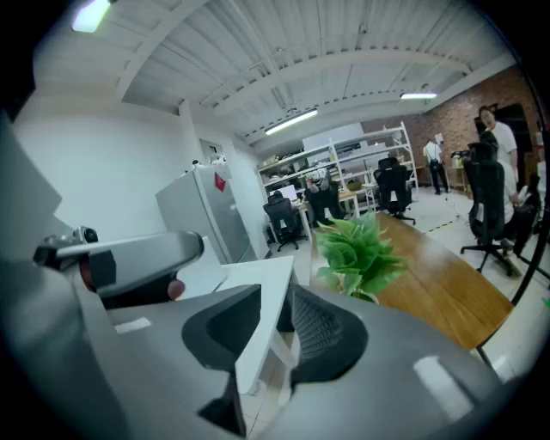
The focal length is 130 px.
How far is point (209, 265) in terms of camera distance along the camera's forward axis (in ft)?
1.819

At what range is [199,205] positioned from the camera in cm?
87.3

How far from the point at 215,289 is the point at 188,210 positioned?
0.651 m

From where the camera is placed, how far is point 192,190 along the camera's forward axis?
2.786 feet

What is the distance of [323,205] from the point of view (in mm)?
1850

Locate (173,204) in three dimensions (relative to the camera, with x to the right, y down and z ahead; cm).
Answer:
(-84.2, -12.2, 88.7)

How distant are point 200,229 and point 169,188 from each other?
43.5 centimetres

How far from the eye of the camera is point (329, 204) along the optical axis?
182.7 cm

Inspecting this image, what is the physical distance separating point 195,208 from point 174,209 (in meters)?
0.219

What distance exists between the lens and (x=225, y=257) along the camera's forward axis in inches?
37.94

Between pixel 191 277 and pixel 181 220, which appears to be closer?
pixel 191 277

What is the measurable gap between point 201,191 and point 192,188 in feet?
0.251

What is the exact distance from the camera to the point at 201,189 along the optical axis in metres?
0.848

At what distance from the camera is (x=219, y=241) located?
36.77 inches

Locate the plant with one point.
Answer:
(360, 250)

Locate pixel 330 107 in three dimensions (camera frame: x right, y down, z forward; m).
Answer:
(1.301, -2.727, 2.435)
